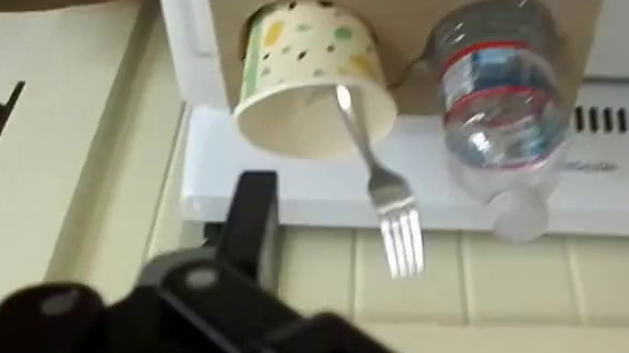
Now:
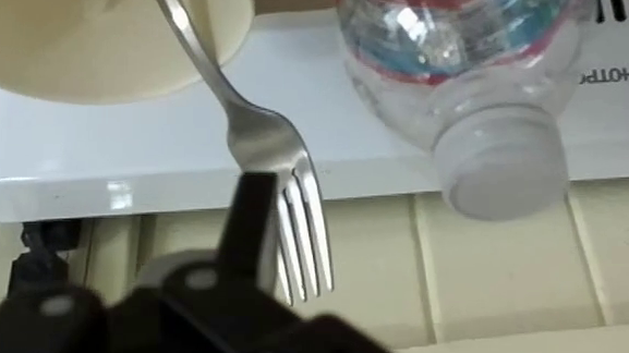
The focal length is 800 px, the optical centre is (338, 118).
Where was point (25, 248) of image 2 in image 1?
[203, 240]
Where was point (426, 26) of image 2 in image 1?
[488, 145]
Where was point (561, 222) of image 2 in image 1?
[558, 257]
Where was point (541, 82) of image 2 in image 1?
[543, 177]
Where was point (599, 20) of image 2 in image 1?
[593, 130]
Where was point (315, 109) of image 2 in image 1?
[402, 169]
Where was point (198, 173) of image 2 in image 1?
[324, 203]
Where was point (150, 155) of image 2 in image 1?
[295, 188]
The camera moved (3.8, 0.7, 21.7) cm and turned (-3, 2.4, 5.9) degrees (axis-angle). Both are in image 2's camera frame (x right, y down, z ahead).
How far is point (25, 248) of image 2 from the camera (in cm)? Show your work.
Match in image 1: (203, 240)
Lens distortion: small
Corrected for the turn = (203, 240) rotated by (3, -2.4, -5.9) degrees = (181, 213)
Shift in x = 181 - 25 = 156 px
Pixels from centre = 181 - 338 = -157 px
Depth = (focal length · move right - pixels from centre · move ahead) / shift = (800 · 3.8 - (-157) · 21.7) / 156 = (3040 - (-3406.9)) / 156 = 6446.9 / 156 = 41.3 cm
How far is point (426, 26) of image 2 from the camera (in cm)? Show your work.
Match in image 1: (488, 145)
Lens distortion: small
Corrected for the turn = (488, 145) rotated by (3, -2.4, -5.9) degrees = (453, 89)
Shift in y = 89 - 26 = 63 px
Pixels from centre = 89 - 118 = -29 px
Depth = (focal length · move down - pixels from centre · move ahead) / shift = (800 · 0.7 - (-29) · 21.7) / 63 = (560 - (-629.3)) / 63 = 1189.3 / 63 = 18.9 cm
